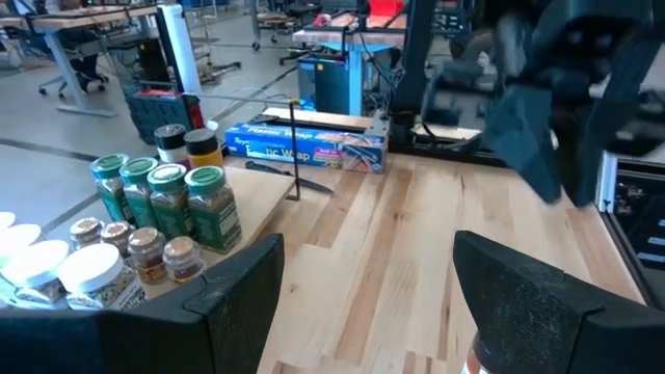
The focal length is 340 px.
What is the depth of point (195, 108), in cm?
266.4
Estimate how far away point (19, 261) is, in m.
0.283
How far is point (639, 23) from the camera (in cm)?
20.7
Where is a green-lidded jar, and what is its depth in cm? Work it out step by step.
Position in the image: (213, 211)
Opposite edges: (191, 216), (235, 204)
Size in the image = sqrt((235 - 191)**2 + (216 - 204)**2) = 46 px
Physical size ~ 5.3 cm
Depth = focal length * physical size / size in the image = 340 * 5.3 / 46 = 39.2 cm
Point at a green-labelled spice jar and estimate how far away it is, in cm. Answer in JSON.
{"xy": [107, 165], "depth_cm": 42.0}
